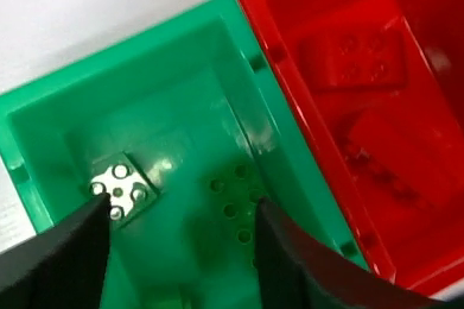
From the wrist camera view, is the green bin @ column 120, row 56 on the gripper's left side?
yep
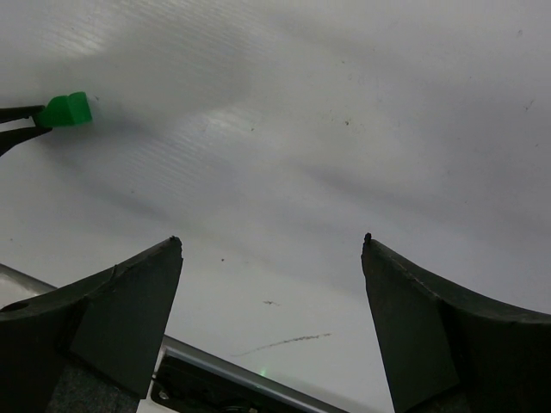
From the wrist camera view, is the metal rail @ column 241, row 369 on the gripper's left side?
yep
